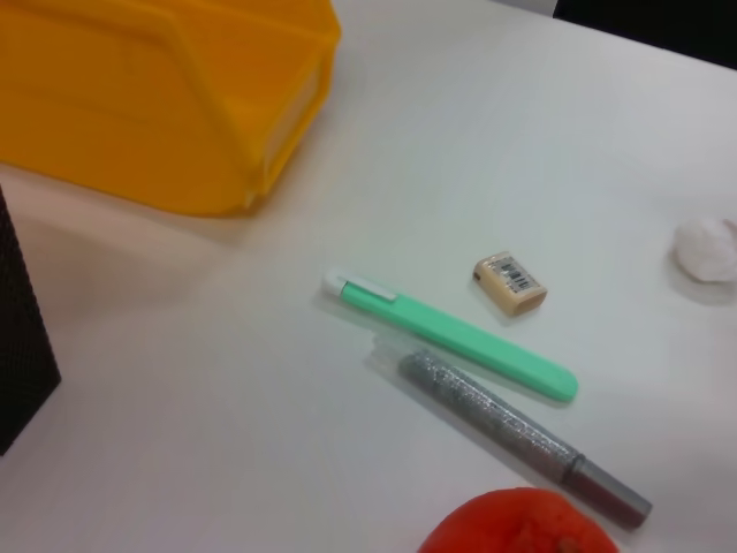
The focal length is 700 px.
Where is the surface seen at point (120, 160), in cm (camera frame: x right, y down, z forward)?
(-11.9, -5.9, 34.9)

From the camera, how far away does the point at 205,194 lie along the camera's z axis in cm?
34.9

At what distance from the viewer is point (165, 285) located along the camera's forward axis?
1.106ft

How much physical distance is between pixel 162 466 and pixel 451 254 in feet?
0.607

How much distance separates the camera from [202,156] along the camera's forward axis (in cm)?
33.0

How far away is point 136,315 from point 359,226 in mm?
128

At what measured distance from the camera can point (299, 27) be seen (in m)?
0.404

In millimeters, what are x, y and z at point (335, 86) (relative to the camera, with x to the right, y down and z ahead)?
(-17, -132, 481)

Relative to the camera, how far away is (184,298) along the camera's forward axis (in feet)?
1.090

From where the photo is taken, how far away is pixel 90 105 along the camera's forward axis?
0.327 metres

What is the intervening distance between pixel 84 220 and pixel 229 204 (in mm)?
77

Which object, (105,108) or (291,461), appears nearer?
(291,461)

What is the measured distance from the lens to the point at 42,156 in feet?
1.191

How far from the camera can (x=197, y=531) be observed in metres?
0.257

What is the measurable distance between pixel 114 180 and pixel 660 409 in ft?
0.942

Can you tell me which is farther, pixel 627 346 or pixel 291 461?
pixel 627 346

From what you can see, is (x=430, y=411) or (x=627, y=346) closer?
(x=430, y=411)

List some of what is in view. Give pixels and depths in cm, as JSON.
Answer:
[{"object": "paper ball", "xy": [707, 248], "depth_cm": 38.2}]
